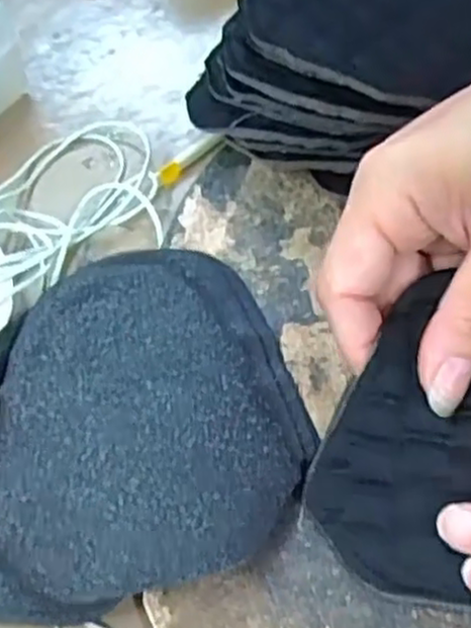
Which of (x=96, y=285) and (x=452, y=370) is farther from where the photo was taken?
(x=96, y=285)

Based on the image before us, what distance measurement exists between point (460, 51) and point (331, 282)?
4.41 inches

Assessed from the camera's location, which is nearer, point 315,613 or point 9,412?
point 315,613

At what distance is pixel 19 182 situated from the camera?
32.4 centimetres

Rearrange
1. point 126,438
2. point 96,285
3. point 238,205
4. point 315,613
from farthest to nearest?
point 238,205, point 96,285, point 126,438, point 315,613

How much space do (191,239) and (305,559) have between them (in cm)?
12.9

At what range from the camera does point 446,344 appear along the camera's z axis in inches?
8.84

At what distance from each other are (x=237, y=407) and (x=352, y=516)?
0.163 feet

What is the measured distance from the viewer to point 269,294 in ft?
0.90

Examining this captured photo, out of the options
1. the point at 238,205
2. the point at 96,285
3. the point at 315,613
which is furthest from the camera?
the point at 238,205

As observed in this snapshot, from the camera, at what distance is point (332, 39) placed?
28.2 cm

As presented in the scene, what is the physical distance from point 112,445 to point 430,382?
0.10 meters

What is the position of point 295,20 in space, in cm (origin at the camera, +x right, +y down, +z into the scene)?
(2.3, -10.6, 28.7)

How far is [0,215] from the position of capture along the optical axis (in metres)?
0.30

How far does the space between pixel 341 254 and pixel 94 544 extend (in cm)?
11.3

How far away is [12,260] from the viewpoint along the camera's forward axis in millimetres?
283

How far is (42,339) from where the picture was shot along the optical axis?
25.7 centimetres

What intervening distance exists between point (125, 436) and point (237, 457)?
0.04 metres

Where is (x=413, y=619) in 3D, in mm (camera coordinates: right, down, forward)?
(52, 89, 209)

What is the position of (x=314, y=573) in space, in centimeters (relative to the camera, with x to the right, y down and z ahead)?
(2.4, 7.8, 21.8)

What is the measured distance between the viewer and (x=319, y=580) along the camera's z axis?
0.22 meters

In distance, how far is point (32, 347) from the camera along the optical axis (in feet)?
0.84

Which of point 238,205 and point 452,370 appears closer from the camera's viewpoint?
point 452,370
